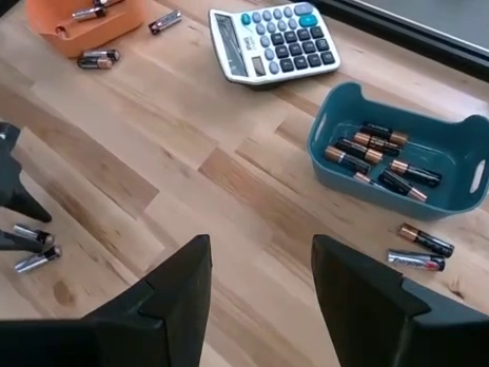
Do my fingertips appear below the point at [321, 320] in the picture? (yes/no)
No

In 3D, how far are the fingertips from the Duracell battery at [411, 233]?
Around 27.3 centimeters

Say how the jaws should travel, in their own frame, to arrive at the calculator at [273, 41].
3.7 centimeters right; 8.0 centimeters up; 36.5 centimeters forward

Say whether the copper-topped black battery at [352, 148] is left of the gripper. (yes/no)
No

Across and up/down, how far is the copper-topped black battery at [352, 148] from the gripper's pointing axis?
11.5 centimeters right; 3.0 centimeters down

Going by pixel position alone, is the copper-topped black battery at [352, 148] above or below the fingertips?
Above

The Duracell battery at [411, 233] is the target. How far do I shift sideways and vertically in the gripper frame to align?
16.0 centimeters right; 9.8 centimeters down

